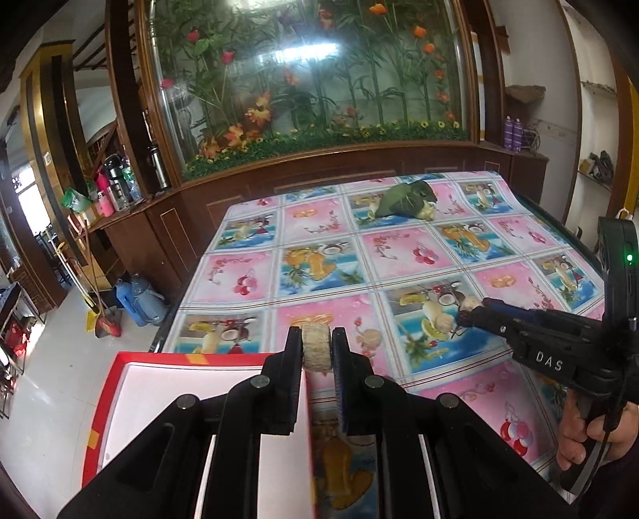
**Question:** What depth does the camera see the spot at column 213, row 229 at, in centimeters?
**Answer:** 141 centimeters.

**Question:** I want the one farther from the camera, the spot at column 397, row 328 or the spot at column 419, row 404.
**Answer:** The spot at column 397, row 328.

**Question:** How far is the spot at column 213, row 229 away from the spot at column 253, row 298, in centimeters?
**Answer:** 122 centimeters.

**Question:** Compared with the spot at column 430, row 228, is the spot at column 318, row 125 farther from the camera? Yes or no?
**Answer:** Yes.

